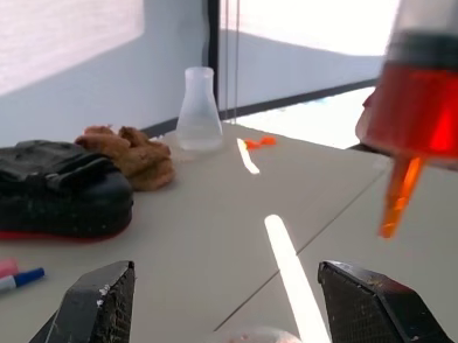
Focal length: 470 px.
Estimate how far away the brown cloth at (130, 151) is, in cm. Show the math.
True size ≈ 13.4 cm
Edges: (100, 126), (169, 184)
Size in pixels = √((169 - 100)² + (184 - 126)²) = 90 px
Depth = focal length × true size / size in pixels = 470 × 13.4 / 90 = 70.0 cm
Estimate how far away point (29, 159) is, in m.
0.58
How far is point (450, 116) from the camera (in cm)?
15.6
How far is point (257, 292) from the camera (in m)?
0.46
